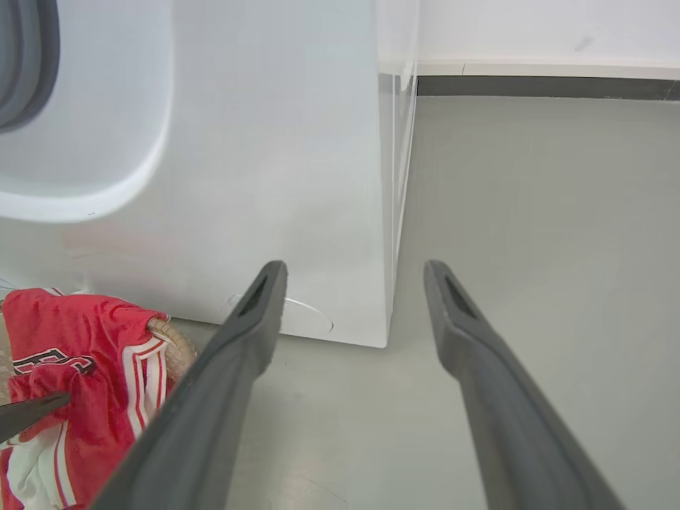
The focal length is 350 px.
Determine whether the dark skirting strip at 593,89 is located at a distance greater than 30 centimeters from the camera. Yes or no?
Yes
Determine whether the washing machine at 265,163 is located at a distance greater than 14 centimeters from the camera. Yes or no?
Yes
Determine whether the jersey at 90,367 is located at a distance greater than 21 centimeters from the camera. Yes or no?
Yes
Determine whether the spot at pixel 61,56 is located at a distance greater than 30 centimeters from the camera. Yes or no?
No
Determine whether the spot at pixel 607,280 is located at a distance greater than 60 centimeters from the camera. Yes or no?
No
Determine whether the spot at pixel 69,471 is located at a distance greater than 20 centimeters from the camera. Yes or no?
Yes
